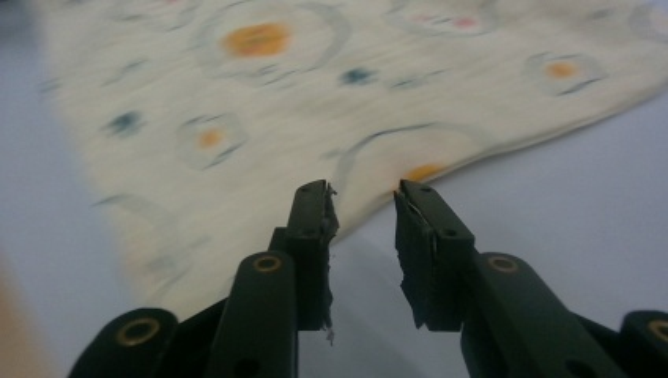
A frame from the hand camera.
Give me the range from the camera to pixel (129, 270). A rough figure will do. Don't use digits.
Sixteen centimetres
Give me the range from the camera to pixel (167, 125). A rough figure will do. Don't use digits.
Twenty centimetres
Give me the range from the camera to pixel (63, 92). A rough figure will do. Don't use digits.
Twenty-one centimetres
